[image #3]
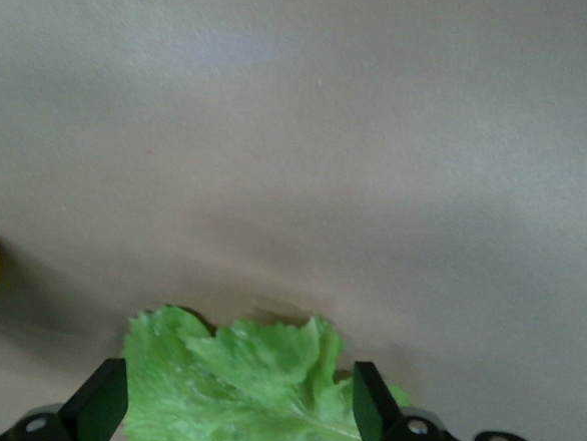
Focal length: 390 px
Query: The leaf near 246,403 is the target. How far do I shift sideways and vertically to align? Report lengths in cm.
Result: right by 0.0 cm, down by 2.6 cm
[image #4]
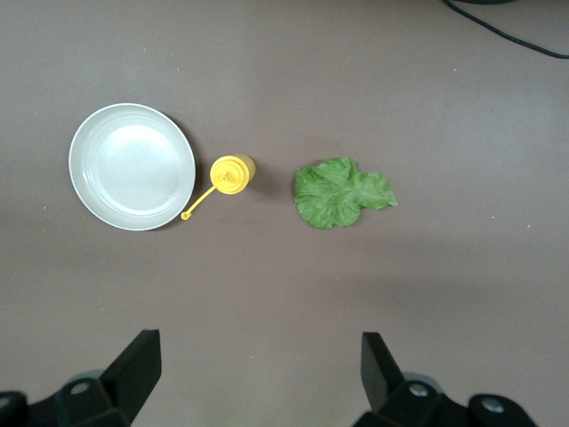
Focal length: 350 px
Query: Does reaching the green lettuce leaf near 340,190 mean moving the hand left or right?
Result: right
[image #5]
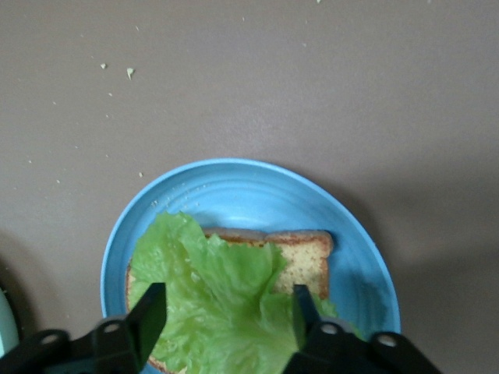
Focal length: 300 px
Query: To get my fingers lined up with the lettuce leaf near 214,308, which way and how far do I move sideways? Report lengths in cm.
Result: left by 1.1 cm
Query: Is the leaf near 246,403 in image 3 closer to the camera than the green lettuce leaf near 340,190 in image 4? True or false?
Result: true
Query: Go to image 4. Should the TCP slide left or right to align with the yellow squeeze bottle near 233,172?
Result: left
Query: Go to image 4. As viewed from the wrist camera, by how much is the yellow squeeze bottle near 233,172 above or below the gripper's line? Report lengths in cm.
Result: up by 8.2 cm
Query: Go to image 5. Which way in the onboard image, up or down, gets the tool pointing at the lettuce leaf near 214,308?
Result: down
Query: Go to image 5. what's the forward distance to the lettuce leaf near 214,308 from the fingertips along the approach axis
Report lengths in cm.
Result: 1.1 cm
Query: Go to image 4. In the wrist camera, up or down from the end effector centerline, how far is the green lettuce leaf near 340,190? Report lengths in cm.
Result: up by 5.3 cm
